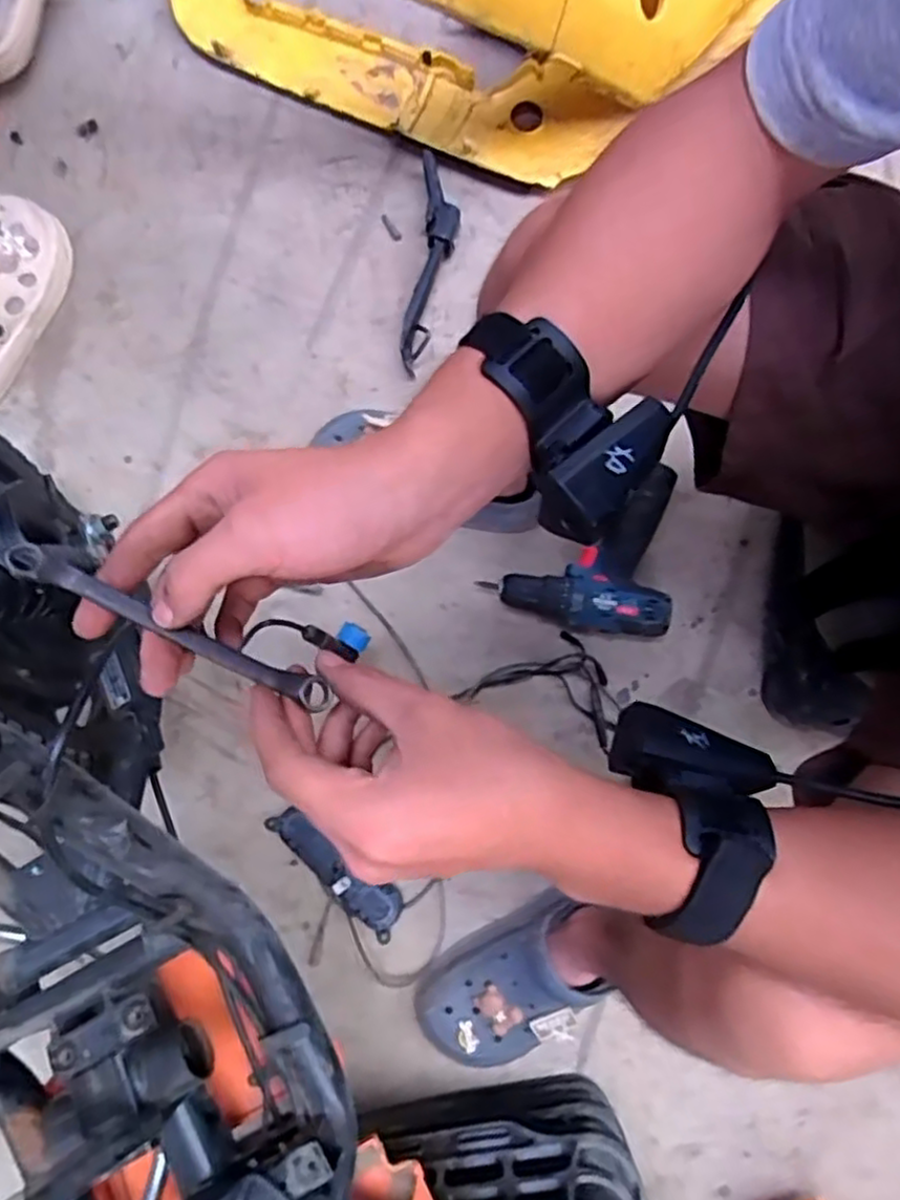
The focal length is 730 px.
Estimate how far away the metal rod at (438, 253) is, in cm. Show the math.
Opposite edges: (436, 161), (410, 378)
Actual size: about 26.1 cm
Apparent size = sqrt((436 - 410)^2 + (378 - 161)^2) = 219 px
Depth = focal length * actual size / apparent size = 730 * 26.1 / 219 = 87.0 cm
